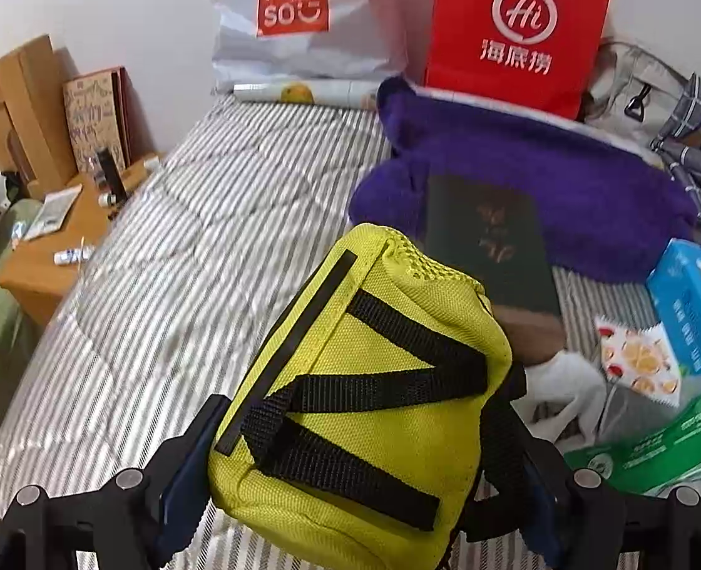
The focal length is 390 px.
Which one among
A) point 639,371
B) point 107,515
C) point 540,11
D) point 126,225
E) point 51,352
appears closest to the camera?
point 107,515

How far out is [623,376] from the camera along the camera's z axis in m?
0.165

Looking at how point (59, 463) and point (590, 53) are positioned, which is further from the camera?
point (590, 53)

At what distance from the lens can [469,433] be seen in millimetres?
97

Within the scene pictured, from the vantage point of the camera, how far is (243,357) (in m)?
0.228

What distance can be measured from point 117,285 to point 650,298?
45.3 cm

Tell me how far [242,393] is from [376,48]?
448 mm

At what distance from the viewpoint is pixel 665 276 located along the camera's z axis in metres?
0.251

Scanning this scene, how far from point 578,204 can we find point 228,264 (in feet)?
1.092

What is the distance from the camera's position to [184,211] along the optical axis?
0.317 m

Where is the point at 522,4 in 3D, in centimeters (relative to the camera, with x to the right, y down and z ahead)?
(20.9, -35.0, 34.6)

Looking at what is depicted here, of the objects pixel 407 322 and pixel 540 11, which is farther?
pixel 540 11

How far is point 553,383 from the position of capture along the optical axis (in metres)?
0.172

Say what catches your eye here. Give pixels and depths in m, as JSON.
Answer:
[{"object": "green packet", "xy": [671, 447], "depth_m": 0.146}, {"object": "yellow pouch", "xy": [364, 416], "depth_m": 0.094}, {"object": "book", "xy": [489, 240], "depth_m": 0.209}]

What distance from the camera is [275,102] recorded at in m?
0.450

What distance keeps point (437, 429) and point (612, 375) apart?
5.37 inches

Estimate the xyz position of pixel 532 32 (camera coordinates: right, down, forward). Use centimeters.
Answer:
(22.9, -32.4, 37.2)

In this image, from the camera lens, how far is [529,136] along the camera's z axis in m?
0.398
